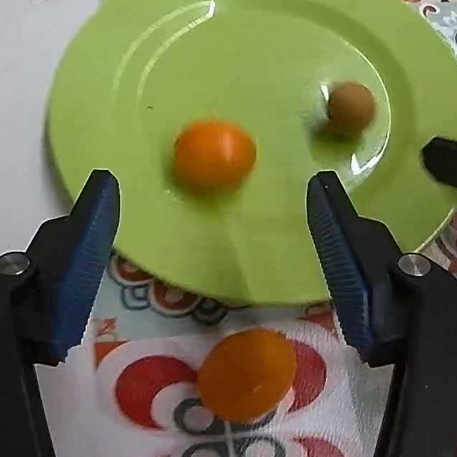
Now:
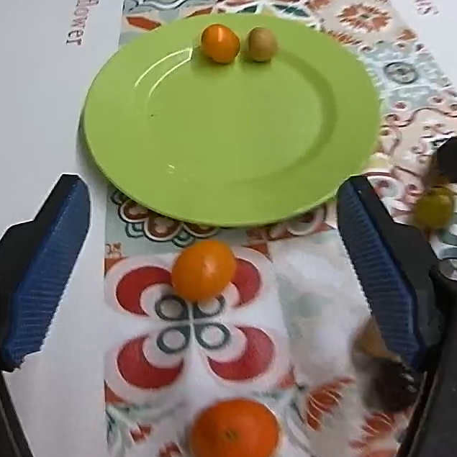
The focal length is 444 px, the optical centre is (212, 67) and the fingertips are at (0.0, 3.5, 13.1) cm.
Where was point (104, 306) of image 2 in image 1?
[96, 414]
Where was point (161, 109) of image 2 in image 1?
[162, 97]
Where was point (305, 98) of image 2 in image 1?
[366, 80]
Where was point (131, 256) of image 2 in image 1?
[132, 339]
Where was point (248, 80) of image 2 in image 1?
[285, 51]
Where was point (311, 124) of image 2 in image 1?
[379, 117]
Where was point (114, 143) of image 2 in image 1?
[96, 150]
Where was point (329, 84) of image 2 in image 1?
[394, 57]
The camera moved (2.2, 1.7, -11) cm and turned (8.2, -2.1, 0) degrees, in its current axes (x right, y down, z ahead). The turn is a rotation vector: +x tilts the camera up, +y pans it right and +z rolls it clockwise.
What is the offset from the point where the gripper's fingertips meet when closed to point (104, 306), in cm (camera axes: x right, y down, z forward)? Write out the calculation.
In image 1: (96, 414)
Lens distortion: too large to triangulate
Estimated depth ≈ 22.2 cm
Right of the camera ≈ -6.2 cm
Down from the camera ≈ 13.6 cm
Offset = (right, down, depth) − fingertips = (-6.2, 13.6, 22.2) − (0.0, 3.5, 13.1) = (-6.2, 10.1, 9.1) cm
Between the fingers? no
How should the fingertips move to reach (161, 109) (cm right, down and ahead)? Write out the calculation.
In image 1: (162, 97)
Lens distortion: small
Corrected for the turn = (162, 97) rotated by (-8.2, 2.1, 0) degrees = (178, 162)
Disparity in y = 162 − 109 = 53 px
Pixels from centre = 162 − 67 = 95 px
Depth = (focal length × move down − pixels from centre × move ahead) / disparity = (444 × 1.7 − 95 × (-11)) / 53 = (754.8 − (-1045)) / 53 = 1799.8 / 53 = 34.0 cm
Right of the camera = (x − centre x) × depth / focal length = (161 − 212) × 34.0 / 444 = -3.9 cm
Down from the camera = (y − centre y) × depth / focal length = (109 − 67) × 34.0 / 444 = 3.2 cm
Offset = (right, down, depth) − fingertips = (-3.9, 3.2, 34.0) − (0.0, 3.5, 13.1) = (-3.9, -0.3, 20.9) cm
Between the fingers? no
